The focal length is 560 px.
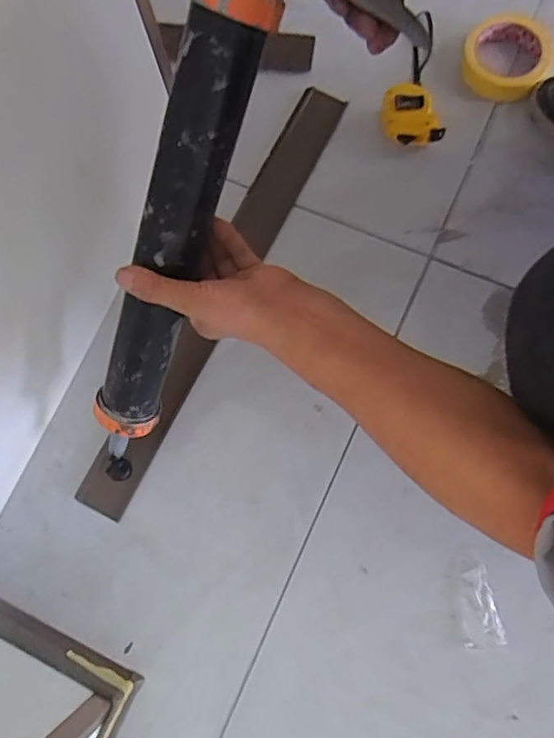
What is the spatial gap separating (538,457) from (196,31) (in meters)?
0.330

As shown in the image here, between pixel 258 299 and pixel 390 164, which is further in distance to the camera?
pixel 390 164

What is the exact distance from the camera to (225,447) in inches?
24.79

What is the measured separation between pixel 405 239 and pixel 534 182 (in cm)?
18.0

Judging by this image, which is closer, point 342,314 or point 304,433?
point 342,314

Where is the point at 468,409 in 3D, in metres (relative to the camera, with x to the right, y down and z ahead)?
(0.118, 0.025, 0.352)

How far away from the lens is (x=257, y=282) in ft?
1.376

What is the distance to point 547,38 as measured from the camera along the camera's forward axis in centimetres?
70.6

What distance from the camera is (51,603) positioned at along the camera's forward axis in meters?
0.595

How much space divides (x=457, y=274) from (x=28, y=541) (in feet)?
1.865

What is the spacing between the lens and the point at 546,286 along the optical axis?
299mm

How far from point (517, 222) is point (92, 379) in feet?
1.756

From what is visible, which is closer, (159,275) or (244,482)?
(159,275)

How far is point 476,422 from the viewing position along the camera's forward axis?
34.6cm

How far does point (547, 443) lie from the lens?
1.096 ft

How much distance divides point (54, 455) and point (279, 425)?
0.255m

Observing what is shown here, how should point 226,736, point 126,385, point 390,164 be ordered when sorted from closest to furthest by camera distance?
point 126,385
point 226,736
point 390,164

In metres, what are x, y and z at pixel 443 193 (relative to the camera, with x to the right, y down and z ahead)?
(0.200, -0.211, 0.685)

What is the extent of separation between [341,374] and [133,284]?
0.174 metres

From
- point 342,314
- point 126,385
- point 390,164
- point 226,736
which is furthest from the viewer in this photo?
point 390,164

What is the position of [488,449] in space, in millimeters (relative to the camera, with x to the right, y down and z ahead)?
(125, 48, 335)

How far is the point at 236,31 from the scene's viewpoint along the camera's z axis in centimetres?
34.5

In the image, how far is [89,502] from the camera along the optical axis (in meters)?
0.610
